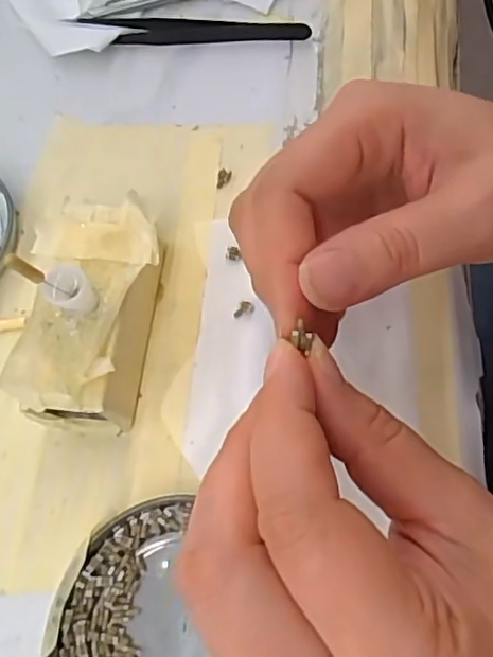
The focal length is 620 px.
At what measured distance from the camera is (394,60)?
280mm

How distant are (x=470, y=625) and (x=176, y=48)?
0.918ft

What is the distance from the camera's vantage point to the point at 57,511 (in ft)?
0.81

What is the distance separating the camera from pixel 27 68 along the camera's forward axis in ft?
1.03

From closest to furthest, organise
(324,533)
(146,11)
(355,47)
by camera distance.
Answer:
(324,533) < (355,47) < (146,11)

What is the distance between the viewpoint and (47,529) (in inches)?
9.70

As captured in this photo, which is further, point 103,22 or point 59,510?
point 103,22

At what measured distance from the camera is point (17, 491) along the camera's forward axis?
0.830ft

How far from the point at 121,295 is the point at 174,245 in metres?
0.05

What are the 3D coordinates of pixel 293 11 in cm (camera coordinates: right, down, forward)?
(2.4, -16.5, 30.0)

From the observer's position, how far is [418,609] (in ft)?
0.42

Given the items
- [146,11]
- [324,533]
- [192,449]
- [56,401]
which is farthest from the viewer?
[146,11]

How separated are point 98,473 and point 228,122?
162 mm

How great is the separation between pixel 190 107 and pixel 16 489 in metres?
0.18

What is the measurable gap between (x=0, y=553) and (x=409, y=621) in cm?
17.0

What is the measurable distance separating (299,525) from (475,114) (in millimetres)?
128

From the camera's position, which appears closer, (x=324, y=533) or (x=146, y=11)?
(x=324, y=533)

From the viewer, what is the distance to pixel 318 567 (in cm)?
12.6

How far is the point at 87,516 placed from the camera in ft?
0.81

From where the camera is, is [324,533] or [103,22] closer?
[324,533]

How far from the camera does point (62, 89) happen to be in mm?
305

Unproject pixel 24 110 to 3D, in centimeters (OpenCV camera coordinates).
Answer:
(-10.9, -11.0, 30.9)

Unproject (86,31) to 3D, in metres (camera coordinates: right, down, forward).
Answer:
(-0.082, -0.153, 0.308)
